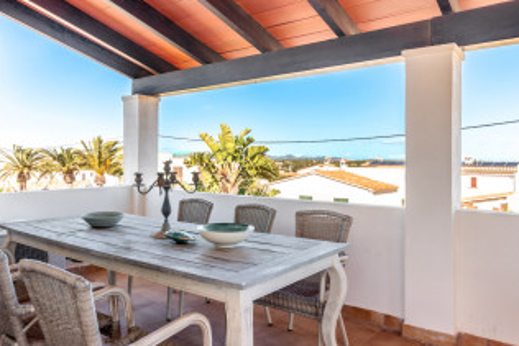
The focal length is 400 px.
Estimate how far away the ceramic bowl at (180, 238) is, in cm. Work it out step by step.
Endpoints: (164, 236), (195, 238)
True size ≈ 18.4 cm
Size in the image = √((195 − 164)² + (238 − 236)²) = 31 px
Depth = focal length × true size ÷ size in the image = 400 × 18.4 ÷ 31 = 237.4 cm
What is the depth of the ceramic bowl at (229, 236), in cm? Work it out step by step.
Endpoints: (198, 232), (254, 232)
True size ≈ 30.4 cm
Size in the image = 254 − 198 = 56 px
Depth = focal length × true size ÷ size in the image = 400 × 30.4 ÷ 56 = 217.1 cm
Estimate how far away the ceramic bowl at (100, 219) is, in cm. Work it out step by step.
Endpoints: (82, 218), (122, 218)
True size ≈ 28.1 cm
Size in the image = 122 − 82 = 40 px
Depth = focal length × true size ÷ size in the image = 400 × 28.1 ÷ 40 = 281.0 cm
